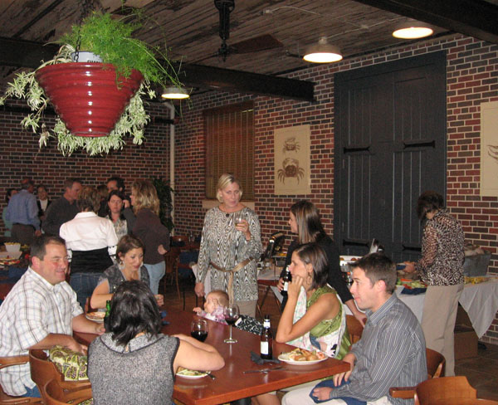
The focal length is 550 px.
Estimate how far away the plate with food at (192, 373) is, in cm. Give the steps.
Edge pixels: (177, 371), (207, 375)
Actual size ~ 14.4 cm
Size in the image = sqrt((207 - 177)**2 + (375 - 371)**2) = 30 px
Depth = focal length * actual size / size in the image = 550 * 14.4 / 30 = 264.0 cm
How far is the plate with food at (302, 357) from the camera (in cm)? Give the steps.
Edge pixels: (277, 356), (326, 356)
Actual size ~ 25.0 cm
Size in the image = 326 - 277 = 49 px
Depth = focal length * actual size / size in the image = 550 * 25.0 / 49 = 280.6 cm
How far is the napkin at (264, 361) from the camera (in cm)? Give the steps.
Edge pixels: (250, 355), (279, 364)
Actual size ~ 15.3 cm
Size in the image = sqrt((279 - 250)**2 + (364 - 355)**2) = 30 px
Depth = focal length * actual size / size in the image = 550 * 15.3 / 30 = 280.5 cm
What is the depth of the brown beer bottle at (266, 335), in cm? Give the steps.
Edge pixels: (266, 315), (266, 359)
Actual size ~ 22.8 cm
Size in the image = 359 - 315 = 44 px
Depth = focal length * actual size / size in the image = 550 * 22.8 / 44 = 285.0 cm
